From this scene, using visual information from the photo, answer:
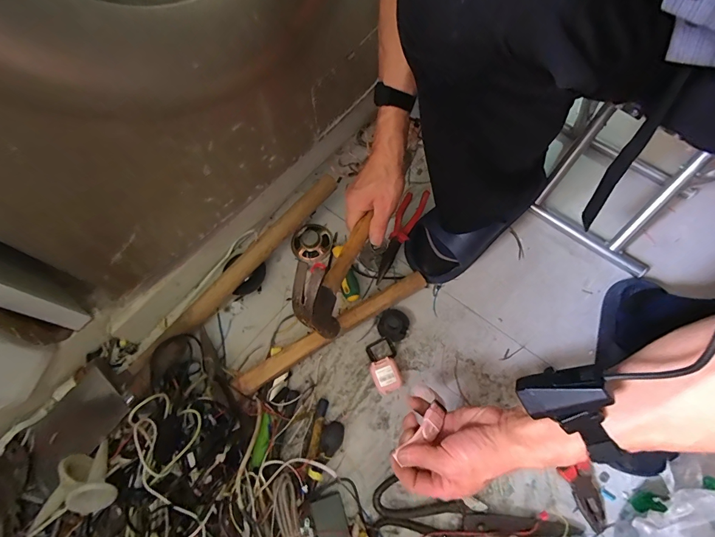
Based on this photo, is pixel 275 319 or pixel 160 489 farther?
pixel 275 319

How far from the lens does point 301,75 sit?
1.503ft

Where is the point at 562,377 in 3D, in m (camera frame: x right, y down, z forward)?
(0.173, 0.092, 0.302)

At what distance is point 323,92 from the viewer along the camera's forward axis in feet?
1.688

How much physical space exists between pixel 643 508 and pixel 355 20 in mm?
716

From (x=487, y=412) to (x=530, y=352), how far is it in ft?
0.711

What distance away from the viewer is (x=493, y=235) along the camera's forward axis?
576mm

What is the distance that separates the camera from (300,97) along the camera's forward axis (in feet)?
1.581

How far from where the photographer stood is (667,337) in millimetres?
294

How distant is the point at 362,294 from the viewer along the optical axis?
1.955 ft

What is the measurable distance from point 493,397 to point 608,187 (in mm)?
318

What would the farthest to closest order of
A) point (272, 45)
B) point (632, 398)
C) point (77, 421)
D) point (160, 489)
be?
point (77, 421) → point (160, 489) → point (272, 45) → point (632, 398)

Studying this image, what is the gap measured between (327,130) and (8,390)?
56.1cm

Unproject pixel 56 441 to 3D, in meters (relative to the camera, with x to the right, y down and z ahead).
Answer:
(-0.436, 0.251, 0.518)

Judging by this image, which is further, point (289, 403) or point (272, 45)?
point (289, 403)

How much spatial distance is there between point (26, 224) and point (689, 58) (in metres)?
0.590

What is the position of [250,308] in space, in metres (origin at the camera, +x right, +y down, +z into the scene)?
(-0.179, 0.068, 0.599)

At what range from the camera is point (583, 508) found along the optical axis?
46.0cm

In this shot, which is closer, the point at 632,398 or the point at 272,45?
the point at 632,398

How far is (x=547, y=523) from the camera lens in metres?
0.456

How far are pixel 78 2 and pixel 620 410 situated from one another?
510 millimetres

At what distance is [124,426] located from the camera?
52.1cm

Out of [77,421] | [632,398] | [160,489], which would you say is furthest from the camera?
[77,421]
